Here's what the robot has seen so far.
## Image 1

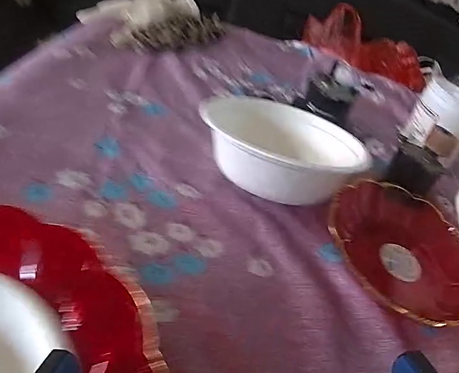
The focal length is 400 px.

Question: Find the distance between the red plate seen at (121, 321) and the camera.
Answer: Around 18.4 cm.

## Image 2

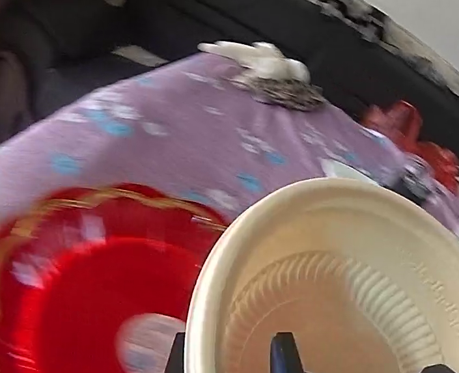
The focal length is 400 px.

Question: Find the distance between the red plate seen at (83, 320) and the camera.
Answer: Around 16.0 cm.

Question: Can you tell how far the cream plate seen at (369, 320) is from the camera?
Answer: Around 16.3 cm.

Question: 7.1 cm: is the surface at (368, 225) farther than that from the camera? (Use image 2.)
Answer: Yes.

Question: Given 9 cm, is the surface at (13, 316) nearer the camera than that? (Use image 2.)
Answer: No.

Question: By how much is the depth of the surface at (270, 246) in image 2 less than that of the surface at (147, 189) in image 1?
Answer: 17.5 cm.

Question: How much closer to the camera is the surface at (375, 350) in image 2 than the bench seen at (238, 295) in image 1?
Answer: 10.9 cm.

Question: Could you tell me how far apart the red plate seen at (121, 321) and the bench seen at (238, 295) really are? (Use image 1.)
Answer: Around 10.2 cm.

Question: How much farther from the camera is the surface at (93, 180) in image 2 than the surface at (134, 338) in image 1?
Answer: 11.3 cm.

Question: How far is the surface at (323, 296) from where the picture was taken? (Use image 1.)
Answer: Around 28.3 cm.

